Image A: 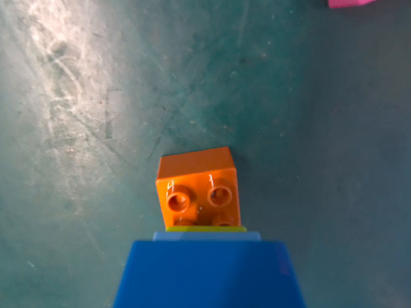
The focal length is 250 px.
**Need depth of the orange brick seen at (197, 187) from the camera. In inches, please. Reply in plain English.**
The orange brick seen at (197, 187) is at a depth of 3.9 inches.

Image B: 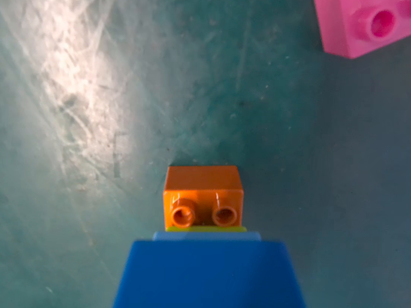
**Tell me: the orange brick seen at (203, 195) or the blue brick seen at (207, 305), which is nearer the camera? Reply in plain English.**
Between the orange brick seen at (203, 195) and the blue brick seen at (207, 305), the lens is nearest to the blue brick.

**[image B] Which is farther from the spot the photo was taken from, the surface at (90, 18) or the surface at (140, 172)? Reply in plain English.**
Of the surface at (90, 18) and the surface at (140, 172), the one sitting further away is the surface at (140, 172).

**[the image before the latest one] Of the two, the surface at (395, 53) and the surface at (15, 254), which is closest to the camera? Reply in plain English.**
Of the surface at (395, 53) and the surface at (15, 254), nearest the camera position is the surface at (395, 53).

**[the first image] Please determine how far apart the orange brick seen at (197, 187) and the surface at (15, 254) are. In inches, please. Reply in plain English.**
A straight line from the orange brick seen at (197, 187) to the surface at (15, 254) would be 4.1 inches long.

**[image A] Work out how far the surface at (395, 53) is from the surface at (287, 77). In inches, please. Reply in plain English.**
Between the surface at (395, 53) and the surface at (287, 77), the distance is 1.8 inches.

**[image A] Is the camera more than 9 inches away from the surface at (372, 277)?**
no

